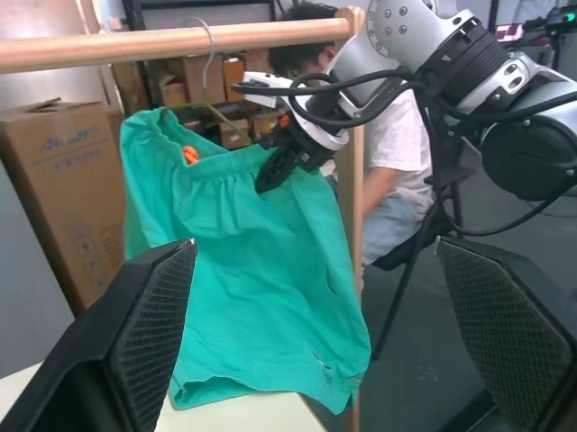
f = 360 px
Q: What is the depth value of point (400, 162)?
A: 0.950m
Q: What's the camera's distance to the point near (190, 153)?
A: 0.403m
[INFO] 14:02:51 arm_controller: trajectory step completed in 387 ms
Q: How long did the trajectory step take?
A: The trajectory step took 387 ms.
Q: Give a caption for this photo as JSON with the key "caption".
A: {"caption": "Robot arm handling a green garment at a wooden clothes rack"}
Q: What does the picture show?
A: A robot arm holds a green garment by a hanger on a wooden rack, with a gripper's dark fingers in the foreground and a seated person behind.
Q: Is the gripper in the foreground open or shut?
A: Open
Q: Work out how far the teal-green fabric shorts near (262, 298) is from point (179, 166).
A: 0.177m
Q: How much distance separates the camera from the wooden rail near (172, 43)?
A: 0.365m
